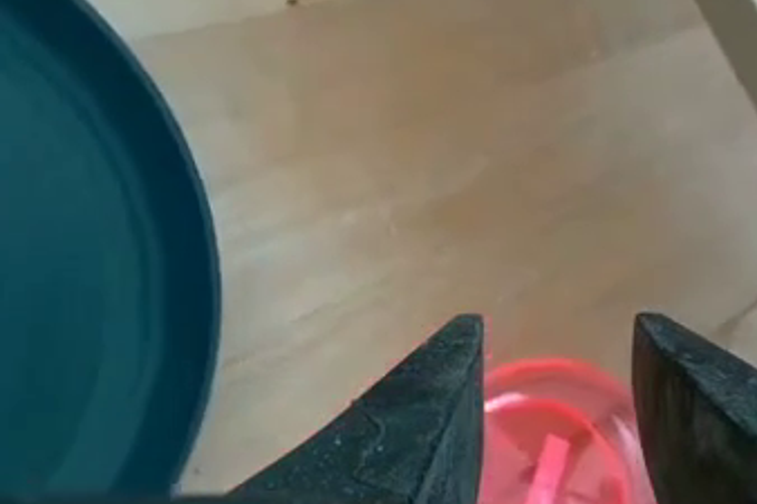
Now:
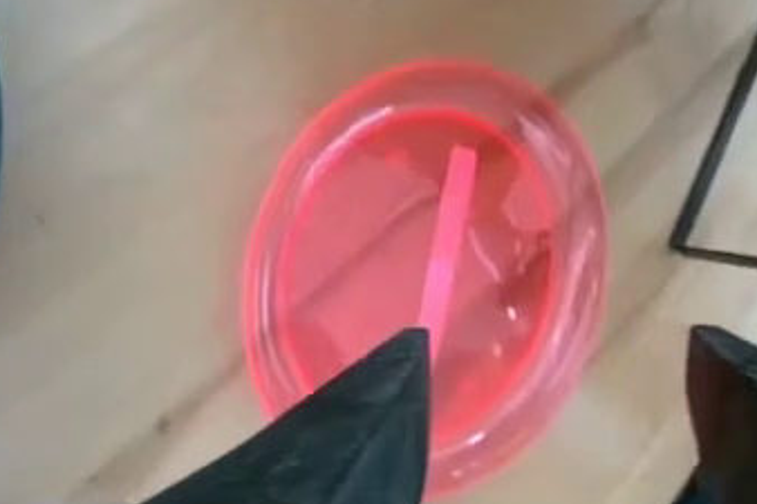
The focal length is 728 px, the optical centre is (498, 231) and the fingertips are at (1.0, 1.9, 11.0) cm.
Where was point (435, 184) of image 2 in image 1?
[530, 467]
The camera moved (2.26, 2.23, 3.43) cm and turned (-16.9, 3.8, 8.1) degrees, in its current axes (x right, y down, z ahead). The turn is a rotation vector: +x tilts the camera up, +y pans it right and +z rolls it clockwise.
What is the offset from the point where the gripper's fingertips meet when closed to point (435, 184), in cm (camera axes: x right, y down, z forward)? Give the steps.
Match in image 1: (530, 467)
Lens distortion: small
Corrected for the turn = (530, 467) rotated by (16.9, -3.8, -8.1) degrees = (498, 242)
Shift in x = 498 - 435 = 63 px
Pixels from centre = 498 - 498 = 0 px
Depth = (focal length · move right - pixels from centre · move ahead) / shift = (728 · 2.26 - 0 · 3.43) / 63 = (1645.28 - 0) / 63 = 1645.28 / 63 = 26.1 cm
Right of the camera = (x - centre x) · depth / focal length = (435 - 498) · 26.1 / 728 = -2.3 cm
Down from the camera = (y - centre y) · depth / focal length = (184 - 231) · 26.1 / 728 = -1.7 cm
From the fingertips = (right, down, depth) - fingertips = (-2.3, -1.7, 26.1) - (1.0, 1.9, 11.0) = (-3.3, -3.6, 15.1) cm
Between the fingers? no
